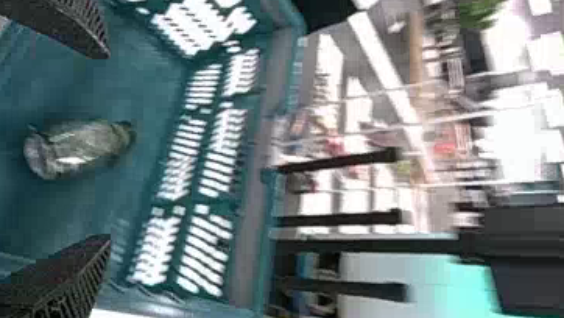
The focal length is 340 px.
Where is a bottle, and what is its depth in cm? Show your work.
Location: (78, 148)
Opposite edges: (75, 121), (82, 167)
Apparent size = sqrt((82 - 75)**2 + (167 - 121)**2) = 47 px
True size ~ 5.9 cm
Distance from the camera = focal length * true size / apparent size = 340 * 5.9 / 47 = 42.7 cm
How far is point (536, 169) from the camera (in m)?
1.718
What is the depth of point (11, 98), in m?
0.411
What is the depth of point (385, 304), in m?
1.829
